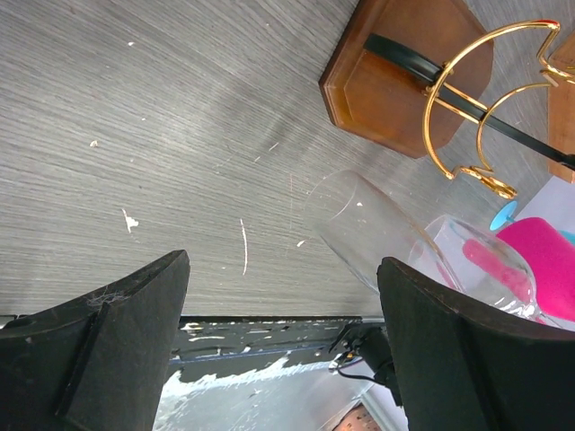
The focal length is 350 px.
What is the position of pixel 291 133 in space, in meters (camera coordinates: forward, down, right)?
(0.298, -0.071, 0.003)

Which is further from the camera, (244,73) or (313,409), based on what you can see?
(313,409)

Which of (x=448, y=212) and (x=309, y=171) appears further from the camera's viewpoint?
(x=448, y=212)

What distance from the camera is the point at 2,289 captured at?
0.800 feet

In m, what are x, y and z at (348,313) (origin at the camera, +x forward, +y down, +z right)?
(0.588, 0.161, 0.101)

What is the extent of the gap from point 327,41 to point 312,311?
367 mm

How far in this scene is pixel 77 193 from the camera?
0.232 meters

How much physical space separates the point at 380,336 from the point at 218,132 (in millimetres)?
546

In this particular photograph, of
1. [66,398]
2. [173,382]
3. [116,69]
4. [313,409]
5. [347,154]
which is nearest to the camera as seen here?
[66,398]

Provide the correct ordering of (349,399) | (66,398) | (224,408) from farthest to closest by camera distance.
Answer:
(349,399)
(224,408)
(66,398)

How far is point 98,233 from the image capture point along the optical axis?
25.8 cm

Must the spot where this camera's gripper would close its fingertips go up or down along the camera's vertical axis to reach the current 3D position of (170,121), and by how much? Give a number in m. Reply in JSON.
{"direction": "up", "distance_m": 0.082}

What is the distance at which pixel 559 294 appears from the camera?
33.5 cm

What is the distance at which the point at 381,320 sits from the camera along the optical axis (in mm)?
692

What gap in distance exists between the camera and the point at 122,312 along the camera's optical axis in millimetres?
87

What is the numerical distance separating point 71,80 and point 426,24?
0.861 feet

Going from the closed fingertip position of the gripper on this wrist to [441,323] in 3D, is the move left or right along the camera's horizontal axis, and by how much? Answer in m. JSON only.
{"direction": "right", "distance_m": 0.042}

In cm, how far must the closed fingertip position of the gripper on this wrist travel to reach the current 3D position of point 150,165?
14.7

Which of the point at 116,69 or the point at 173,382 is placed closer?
the point at 116,69

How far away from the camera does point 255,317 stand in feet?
1.450

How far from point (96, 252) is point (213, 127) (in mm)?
131

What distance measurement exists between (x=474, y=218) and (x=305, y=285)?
1.242ft

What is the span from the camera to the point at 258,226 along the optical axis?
0.344 meters

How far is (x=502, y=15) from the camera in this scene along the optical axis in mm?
351

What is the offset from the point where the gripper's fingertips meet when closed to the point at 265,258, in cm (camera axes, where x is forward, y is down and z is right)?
(23.1, 2.7, -2.2)

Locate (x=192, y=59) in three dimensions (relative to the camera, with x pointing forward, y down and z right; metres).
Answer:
(0.221, -0.100, -0.060)

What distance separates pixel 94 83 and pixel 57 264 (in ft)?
0.448
